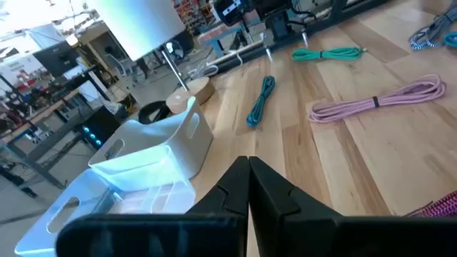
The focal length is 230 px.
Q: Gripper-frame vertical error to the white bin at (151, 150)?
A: Down: 3.3 inches
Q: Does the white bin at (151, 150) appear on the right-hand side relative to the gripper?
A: Nope
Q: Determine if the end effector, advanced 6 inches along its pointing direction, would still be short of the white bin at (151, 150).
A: Yep
